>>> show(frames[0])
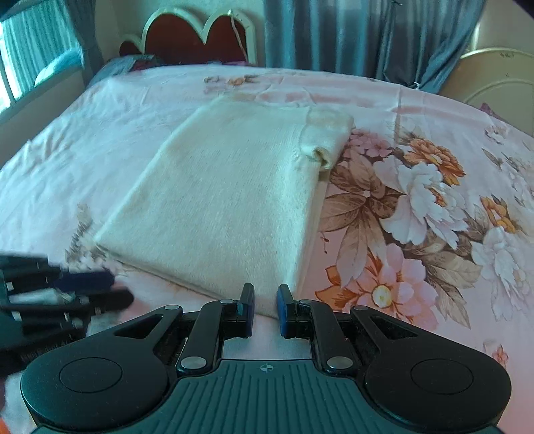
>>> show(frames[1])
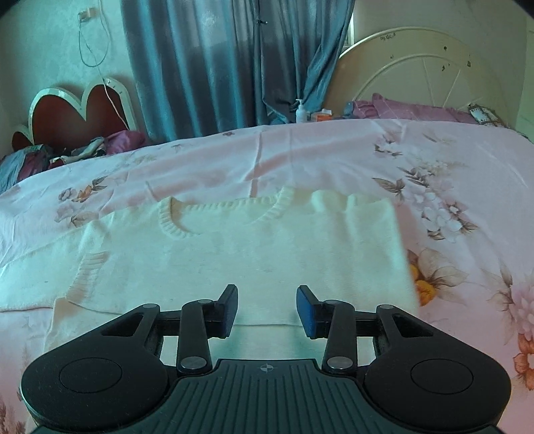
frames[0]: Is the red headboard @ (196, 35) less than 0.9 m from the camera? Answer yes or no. No
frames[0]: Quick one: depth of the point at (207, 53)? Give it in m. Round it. 1.48 m
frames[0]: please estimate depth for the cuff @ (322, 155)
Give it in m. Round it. 0.22 m
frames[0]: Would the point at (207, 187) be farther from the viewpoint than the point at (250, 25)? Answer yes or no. No
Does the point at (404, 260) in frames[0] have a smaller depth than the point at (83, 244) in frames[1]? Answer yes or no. Yes
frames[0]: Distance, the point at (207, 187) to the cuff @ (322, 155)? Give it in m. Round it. 0.11 m
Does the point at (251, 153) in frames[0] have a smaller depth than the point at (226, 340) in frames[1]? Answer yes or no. No
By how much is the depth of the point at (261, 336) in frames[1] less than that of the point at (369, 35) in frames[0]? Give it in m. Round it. 0.85 m
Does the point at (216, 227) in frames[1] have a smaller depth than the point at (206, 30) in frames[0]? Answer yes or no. Yes
